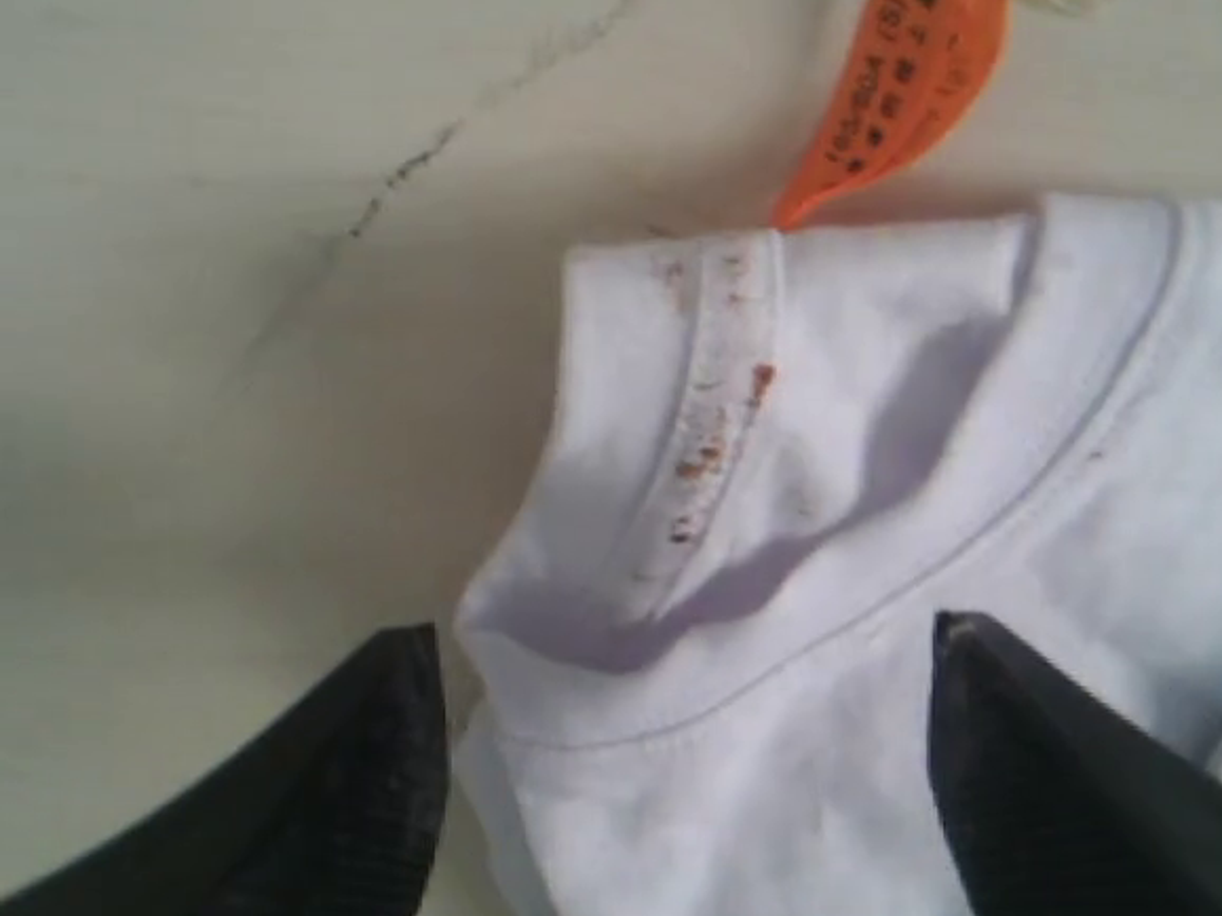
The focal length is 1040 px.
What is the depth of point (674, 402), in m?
0.156
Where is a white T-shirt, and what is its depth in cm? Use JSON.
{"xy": [1062, 423], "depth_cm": 16.4}
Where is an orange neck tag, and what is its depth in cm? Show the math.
Location: (879, 91)
Edge pixels: (845, 73), (955, 121)
Size in the image = sqrt((955 - 845)**2 + (121 - 73)**2) = 120 px
Physical size ~ 1.7 cm
Distance = focal length * physical size / size in the image = 1040 * 1.7 / 120 = 14.7 cm
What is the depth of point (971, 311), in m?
0.157
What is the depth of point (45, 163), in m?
0.161
